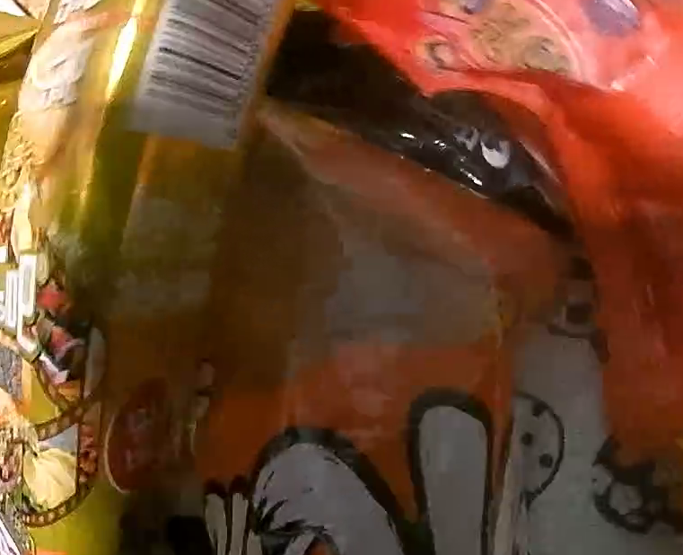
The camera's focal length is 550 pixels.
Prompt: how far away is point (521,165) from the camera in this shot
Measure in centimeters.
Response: Around 13.5 centimeters.

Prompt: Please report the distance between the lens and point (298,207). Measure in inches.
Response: Around 3.0 inches.

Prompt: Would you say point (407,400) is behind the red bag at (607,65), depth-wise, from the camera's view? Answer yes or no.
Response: No.

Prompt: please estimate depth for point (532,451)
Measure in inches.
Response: Around 5.0 inches.

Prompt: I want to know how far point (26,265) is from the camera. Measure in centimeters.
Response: Around 6.6 centimeters.

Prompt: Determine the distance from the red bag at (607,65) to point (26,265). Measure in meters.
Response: Around 0.101 meters.

